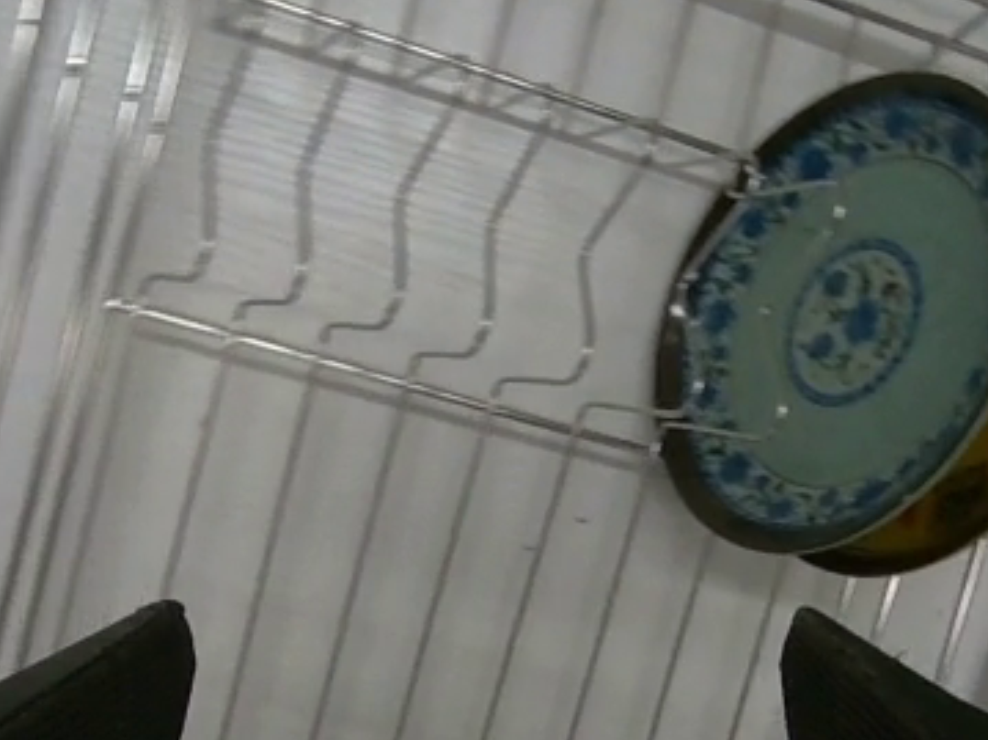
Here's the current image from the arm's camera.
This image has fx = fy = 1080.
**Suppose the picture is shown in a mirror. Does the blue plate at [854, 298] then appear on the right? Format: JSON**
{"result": "no"}

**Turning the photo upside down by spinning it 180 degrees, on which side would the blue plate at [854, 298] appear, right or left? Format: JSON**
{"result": "left"}

